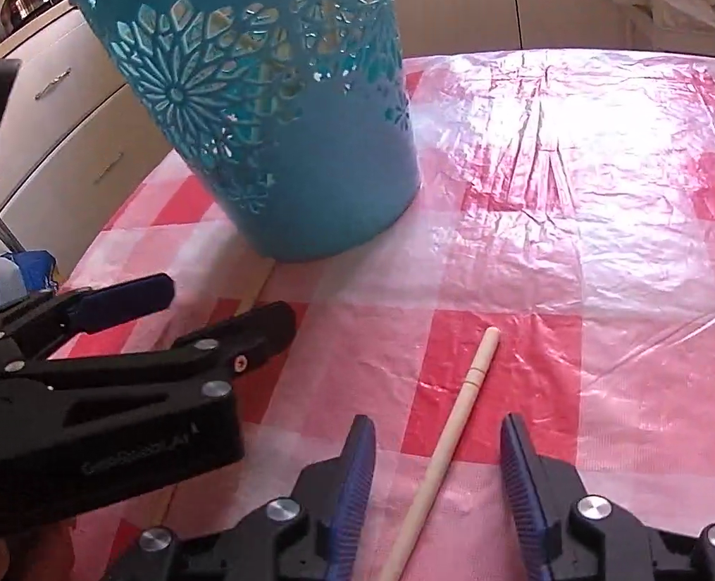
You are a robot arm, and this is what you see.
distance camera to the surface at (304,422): 15.1 cm.
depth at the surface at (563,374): 12.8 cm.
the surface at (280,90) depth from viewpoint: 13.8 cm.
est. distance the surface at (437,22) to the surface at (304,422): 105.0 cm.
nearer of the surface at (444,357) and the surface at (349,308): The surface at (444,357).
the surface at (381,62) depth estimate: 15.6 cm.
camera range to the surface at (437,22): 90.4 cm.
